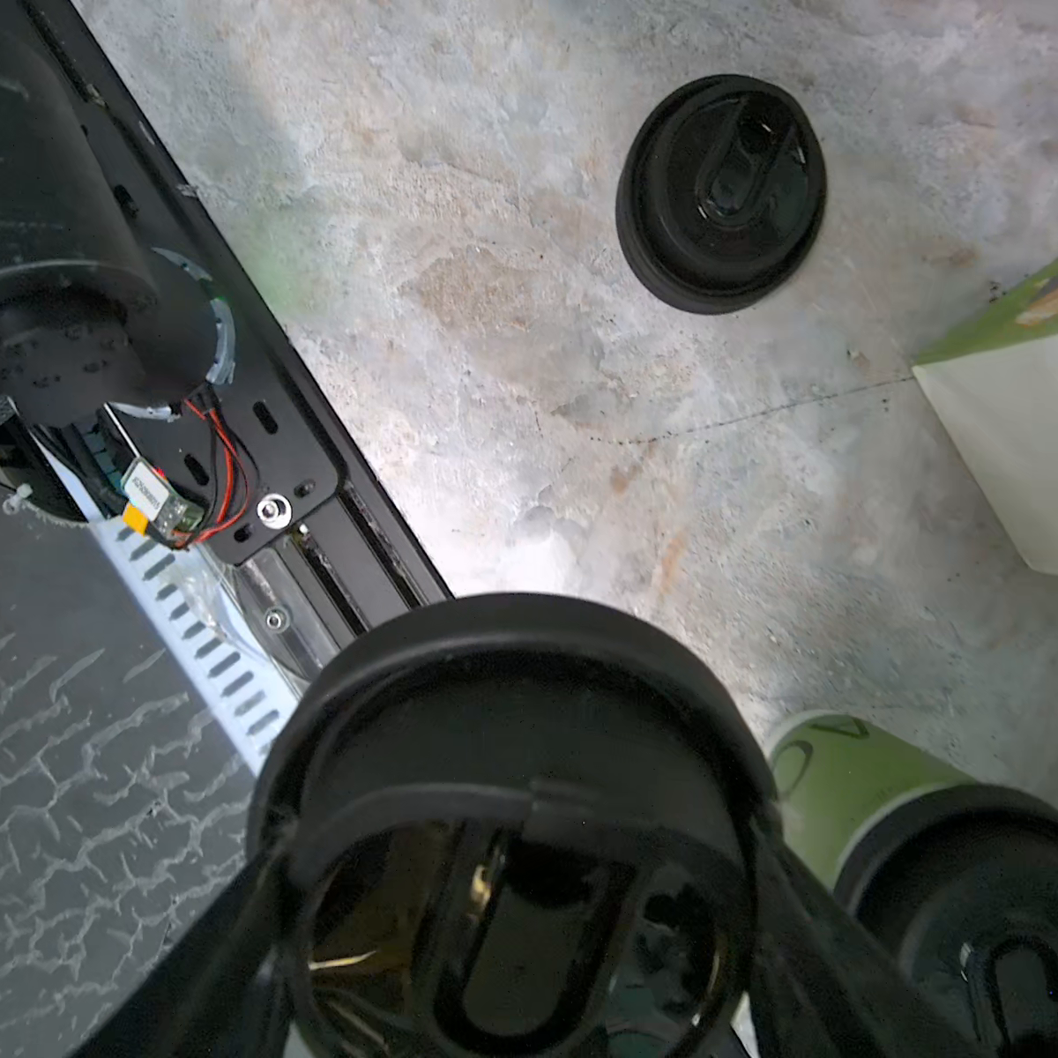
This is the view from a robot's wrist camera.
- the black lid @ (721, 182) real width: 3.3 inches
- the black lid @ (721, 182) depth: 9.8 inches
